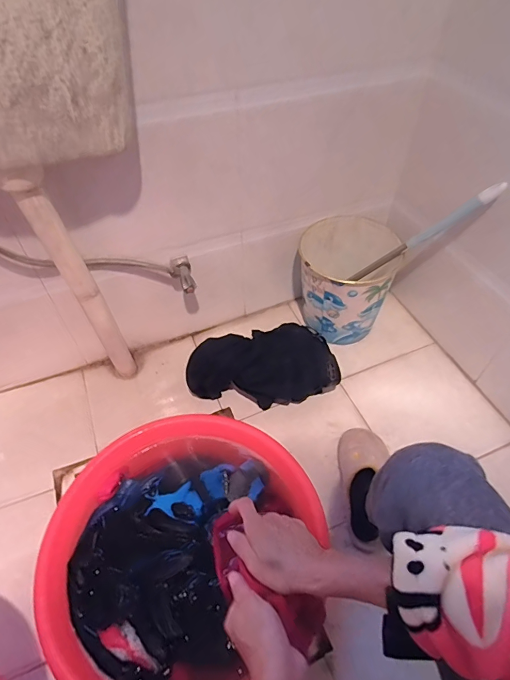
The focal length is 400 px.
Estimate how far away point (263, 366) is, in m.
0.908
